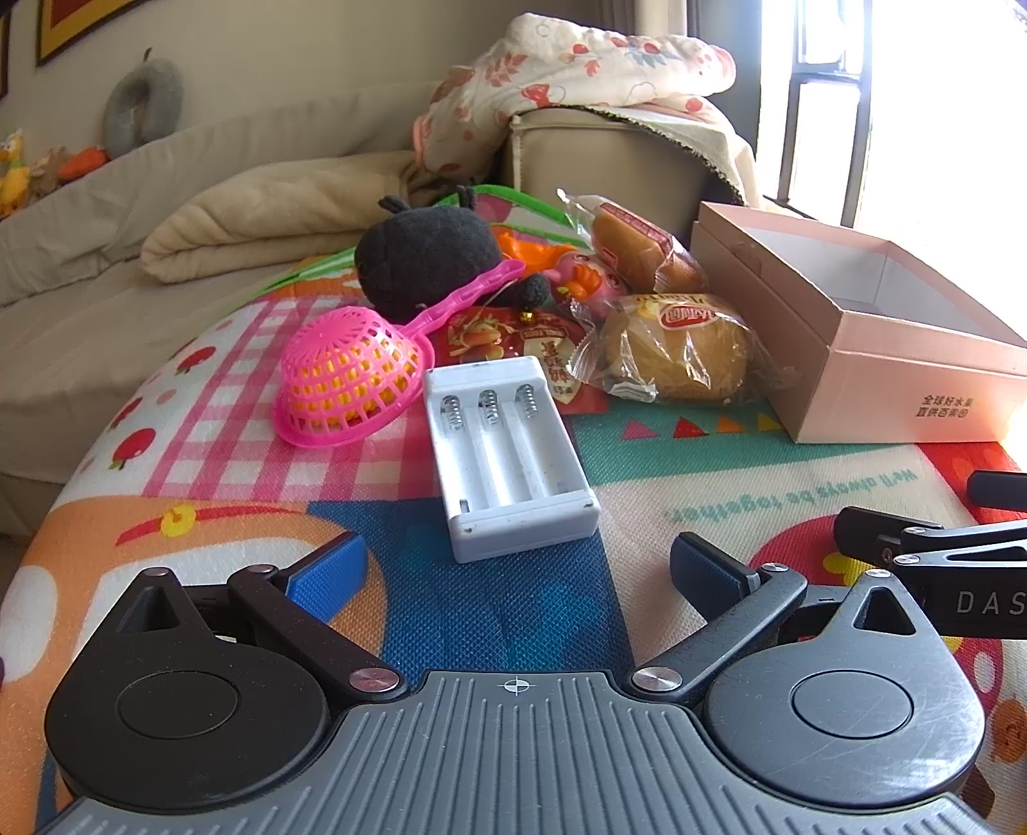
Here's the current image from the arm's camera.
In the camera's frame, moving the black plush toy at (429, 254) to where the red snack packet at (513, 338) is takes 4.7 cm right, 5.2 cm down and 1.8 cm back.
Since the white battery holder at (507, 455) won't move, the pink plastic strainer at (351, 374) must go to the right in the image to meet it.
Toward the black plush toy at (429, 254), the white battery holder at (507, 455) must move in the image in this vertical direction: up.
